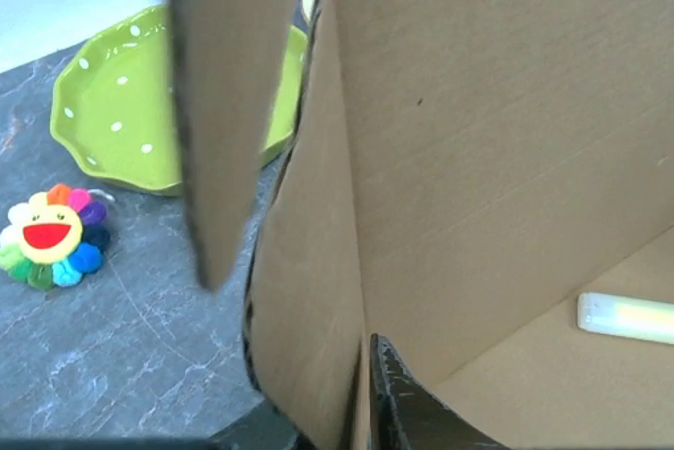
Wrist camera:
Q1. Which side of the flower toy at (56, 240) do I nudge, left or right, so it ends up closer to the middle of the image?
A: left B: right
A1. A: left

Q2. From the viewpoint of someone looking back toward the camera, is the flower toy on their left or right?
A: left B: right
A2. B: right

